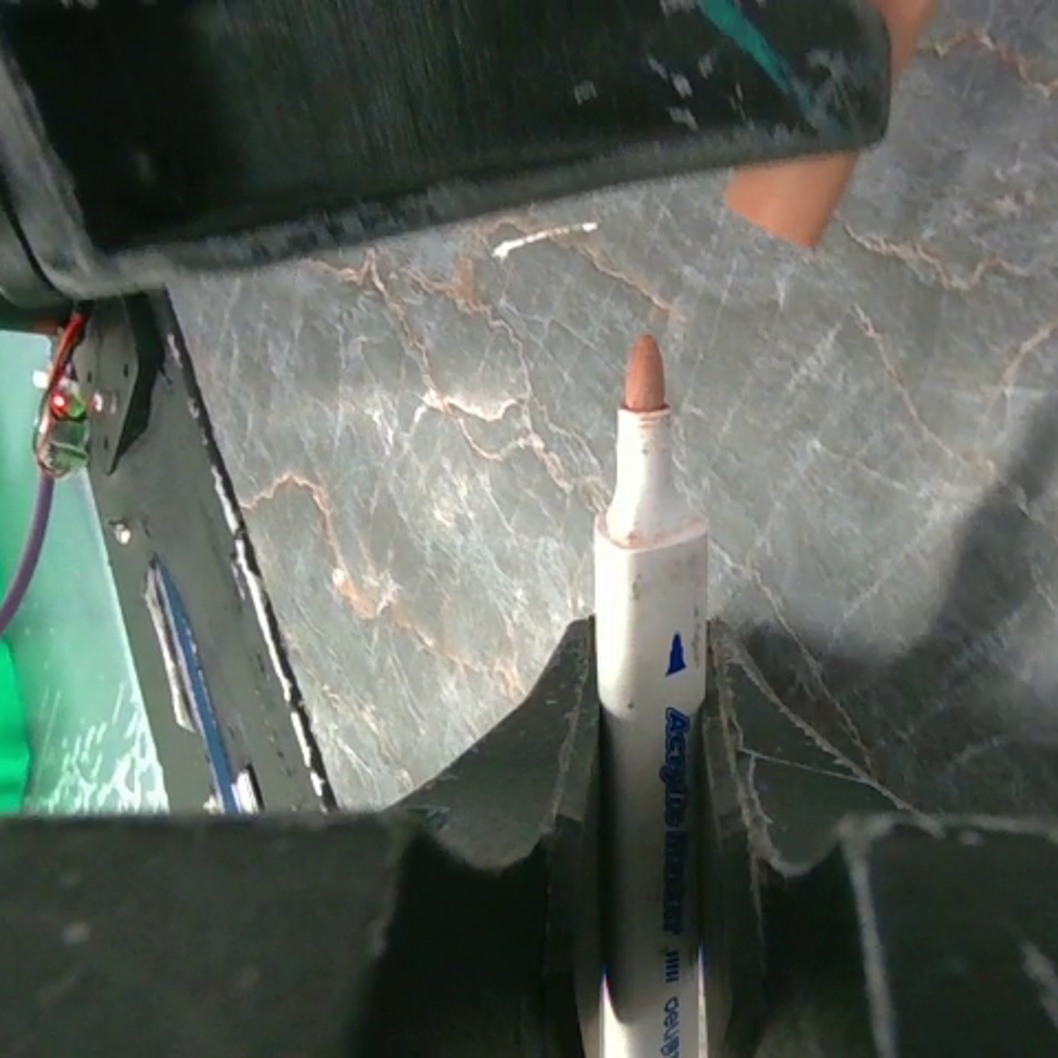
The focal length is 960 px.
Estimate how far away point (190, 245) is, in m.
0.086
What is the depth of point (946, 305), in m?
0.124
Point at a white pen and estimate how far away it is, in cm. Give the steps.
Pixel: (649, 530)
Edge pixels: (600, 697), (704, 697)
Span in pixels = 704 − 600 = 104 px
Physical span ≈ 1.2 cm
Depth = focal length × physical span ÷ span in pixels = 960 × 1.2 ÷ 104 = 11.1 cm
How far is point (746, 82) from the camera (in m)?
0.095
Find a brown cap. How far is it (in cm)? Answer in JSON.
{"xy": [785, 192], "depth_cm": 10.8}
